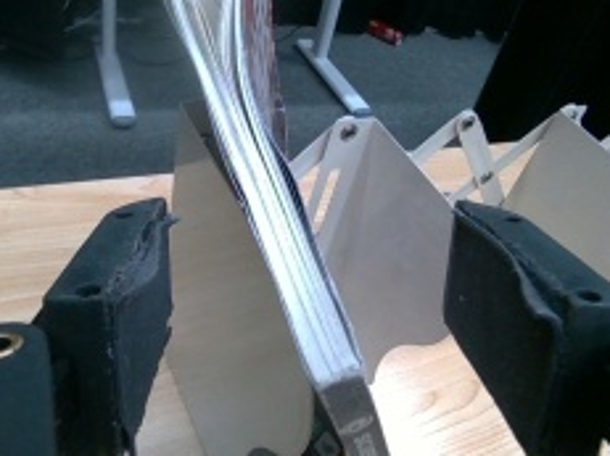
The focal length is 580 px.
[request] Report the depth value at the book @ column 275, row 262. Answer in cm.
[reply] approx. 8.7 cm
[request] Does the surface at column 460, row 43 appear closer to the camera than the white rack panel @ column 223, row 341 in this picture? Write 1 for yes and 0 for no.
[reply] 0
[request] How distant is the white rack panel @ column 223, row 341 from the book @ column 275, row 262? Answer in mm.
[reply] approx. 159 mm
